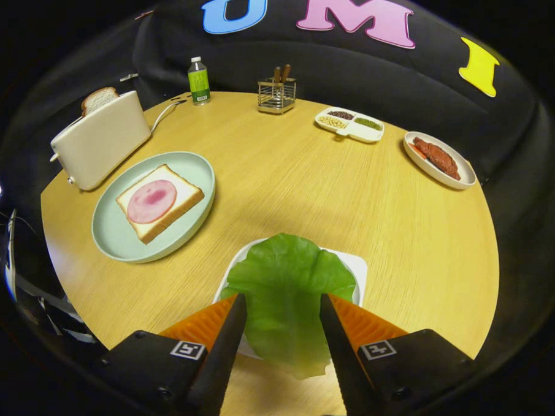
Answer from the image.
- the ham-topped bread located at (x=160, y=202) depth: 228 mm.
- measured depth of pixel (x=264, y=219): 243 mm.
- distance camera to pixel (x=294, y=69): 492 mm.
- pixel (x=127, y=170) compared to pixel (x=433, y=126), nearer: Pixel (x=127, y=170).
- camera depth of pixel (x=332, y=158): 335 mm.
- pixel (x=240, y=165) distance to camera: 317 mm.
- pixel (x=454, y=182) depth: 255 mm.
